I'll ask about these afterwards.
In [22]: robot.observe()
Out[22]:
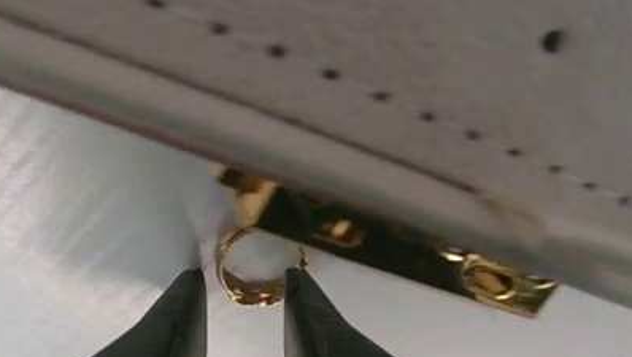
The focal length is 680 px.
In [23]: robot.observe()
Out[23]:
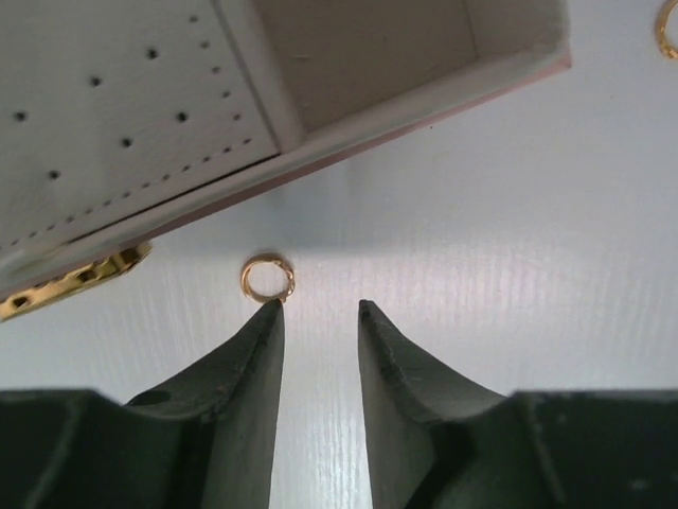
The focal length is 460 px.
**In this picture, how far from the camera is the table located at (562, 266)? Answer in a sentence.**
The photo places the table located at (562, 266) at a depth of 183 mm.

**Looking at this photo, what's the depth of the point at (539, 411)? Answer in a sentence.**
The camera is separated from the point at (539, 411) by 33 mm.

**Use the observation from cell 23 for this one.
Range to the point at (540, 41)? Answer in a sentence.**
The z-distance from the camera to the point at (540, 41) is 78 mm.

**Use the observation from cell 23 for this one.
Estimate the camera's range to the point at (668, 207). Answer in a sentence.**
The point at (668, 207) appears at a camera distance of 176 mm.

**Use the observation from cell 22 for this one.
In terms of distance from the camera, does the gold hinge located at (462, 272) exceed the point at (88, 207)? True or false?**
False

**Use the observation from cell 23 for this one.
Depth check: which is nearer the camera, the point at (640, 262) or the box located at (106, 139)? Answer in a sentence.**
Depth-wise, of the point at (640, 262) and the box located at (106, 139), the nearer is the box located at (106, 139).

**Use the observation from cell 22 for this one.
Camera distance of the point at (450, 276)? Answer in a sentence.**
The point at (450, 276) lies at roughly 65 mm from the camera.

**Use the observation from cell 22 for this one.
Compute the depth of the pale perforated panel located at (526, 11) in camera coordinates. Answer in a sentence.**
The pale perforated panel located at (526, 11) sits 53 mm from the camera.

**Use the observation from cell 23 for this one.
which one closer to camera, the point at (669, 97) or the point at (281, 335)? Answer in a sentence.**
Looking at the point at (669, 97) and the point at (281, 335), what sits nearer the lens is the point at (281, 335).

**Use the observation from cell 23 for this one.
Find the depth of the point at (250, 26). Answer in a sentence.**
The camera is separated from the point at (250, 26) by 80 mm.

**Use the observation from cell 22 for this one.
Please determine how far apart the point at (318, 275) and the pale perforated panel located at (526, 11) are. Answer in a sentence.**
The actual distance between the point at (318, 275) and the pale perforated panel located at (526, 11) is close to 111 mm.

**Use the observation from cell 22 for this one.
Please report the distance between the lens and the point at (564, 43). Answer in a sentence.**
The camera sees the point at (564, 43) at a depth of 55 mm.

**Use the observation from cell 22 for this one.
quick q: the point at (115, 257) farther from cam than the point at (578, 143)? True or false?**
True

